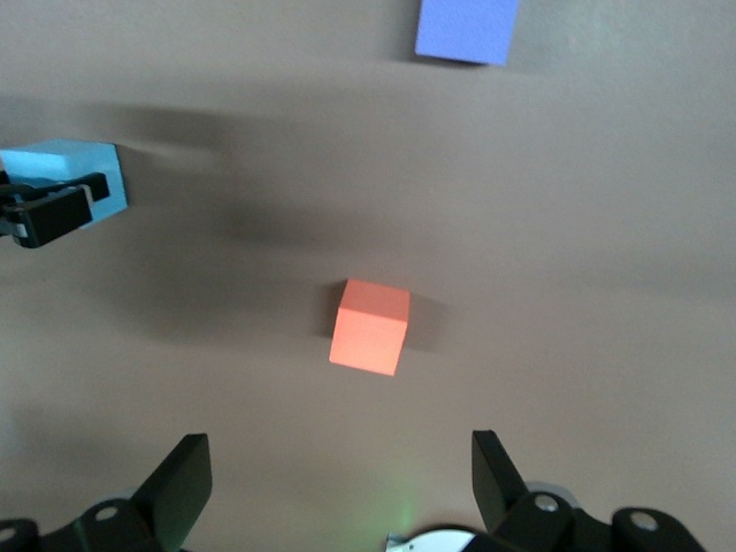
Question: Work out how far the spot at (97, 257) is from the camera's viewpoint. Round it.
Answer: 46 cm

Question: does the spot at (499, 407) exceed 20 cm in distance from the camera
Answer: Yes

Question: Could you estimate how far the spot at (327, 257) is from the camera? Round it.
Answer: 43 cm

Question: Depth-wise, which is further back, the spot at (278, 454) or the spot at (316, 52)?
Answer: The spot at (278, 454)

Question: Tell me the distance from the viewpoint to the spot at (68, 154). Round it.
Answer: 36 cm

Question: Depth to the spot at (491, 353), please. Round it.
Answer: 46 cm

